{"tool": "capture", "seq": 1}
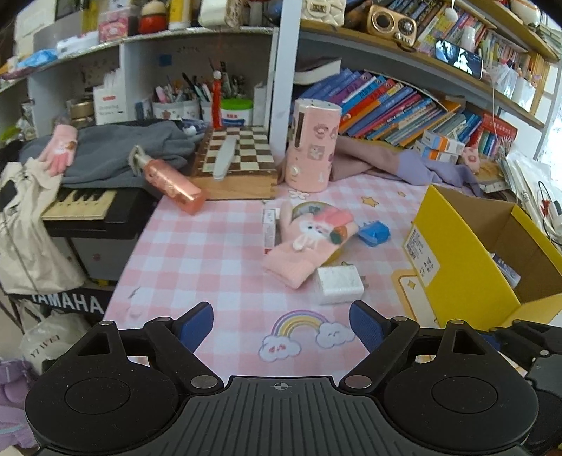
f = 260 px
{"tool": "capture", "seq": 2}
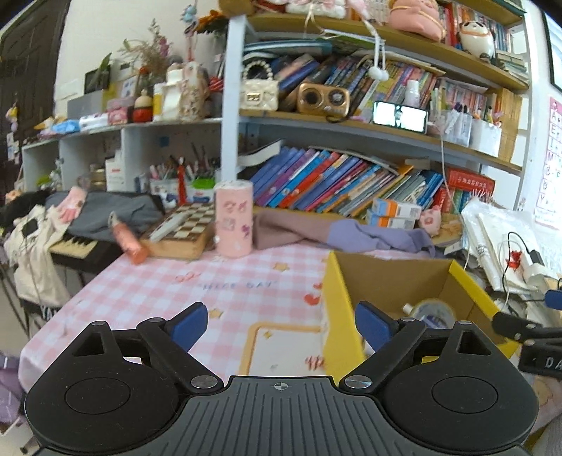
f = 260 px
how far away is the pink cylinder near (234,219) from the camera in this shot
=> Somewhere near 0.532 m.
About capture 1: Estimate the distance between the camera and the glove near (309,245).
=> About 0.294 m from the camera.
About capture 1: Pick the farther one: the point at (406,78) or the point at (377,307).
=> That's the point at (406,78).
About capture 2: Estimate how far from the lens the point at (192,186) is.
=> 0.775 m or so.
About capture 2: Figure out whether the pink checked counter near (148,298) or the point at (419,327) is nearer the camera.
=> The point at (419,327) sits closer.
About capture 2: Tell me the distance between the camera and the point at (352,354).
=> I'd say 0.219 m.
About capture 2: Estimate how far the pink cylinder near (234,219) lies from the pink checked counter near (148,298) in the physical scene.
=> Roughly 0.233 m in a straight line.
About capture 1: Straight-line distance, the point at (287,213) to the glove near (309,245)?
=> My estimate is 0.054 m.
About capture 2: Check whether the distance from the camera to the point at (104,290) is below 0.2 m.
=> No.
